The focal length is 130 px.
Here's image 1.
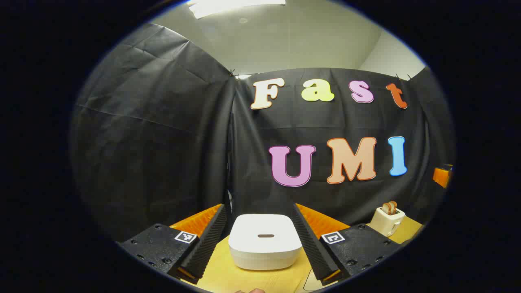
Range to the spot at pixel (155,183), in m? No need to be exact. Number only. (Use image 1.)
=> 0.38
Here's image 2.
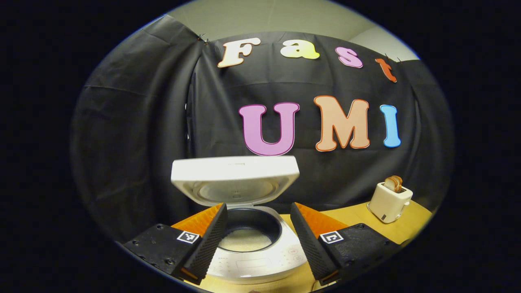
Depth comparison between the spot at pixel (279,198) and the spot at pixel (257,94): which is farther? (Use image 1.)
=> spot at pixel (257,94)
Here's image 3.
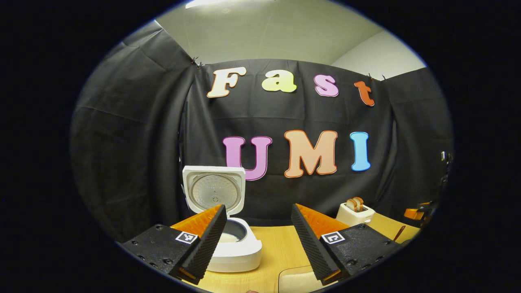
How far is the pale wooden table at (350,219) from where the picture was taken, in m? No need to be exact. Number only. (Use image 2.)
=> 0.42
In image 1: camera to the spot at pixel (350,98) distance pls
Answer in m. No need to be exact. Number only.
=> 0.73
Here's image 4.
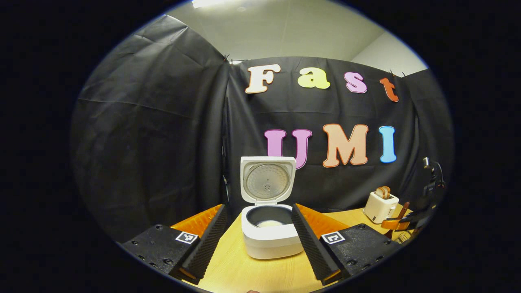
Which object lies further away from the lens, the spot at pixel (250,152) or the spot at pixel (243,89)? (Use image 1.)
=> spot at pixel (243,89)
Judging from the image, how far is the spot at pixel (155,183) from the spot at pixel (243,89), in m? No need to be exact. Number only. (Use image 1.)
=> 1.06
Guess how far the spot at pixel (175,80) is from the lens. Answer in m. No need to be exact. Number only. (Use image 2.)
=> 0.50
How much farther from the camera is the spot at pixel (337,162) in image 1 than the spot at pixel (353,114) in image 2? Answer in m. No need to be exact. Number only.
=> 0.15
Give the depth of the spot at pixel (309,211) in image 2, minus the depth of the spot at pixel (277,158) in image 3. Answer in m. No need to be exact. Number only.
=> -0.66
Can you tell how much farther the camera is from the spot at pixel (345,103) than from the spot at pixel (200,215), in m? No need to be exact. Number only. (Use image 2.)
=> 0.46
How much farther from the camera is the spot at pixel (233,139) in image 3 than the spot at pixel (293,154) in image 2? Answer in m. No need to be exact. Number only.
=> 0.16
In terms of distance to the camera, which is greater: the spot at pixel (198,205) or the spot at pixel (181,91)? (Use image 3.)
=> spot at pixel (181,91)
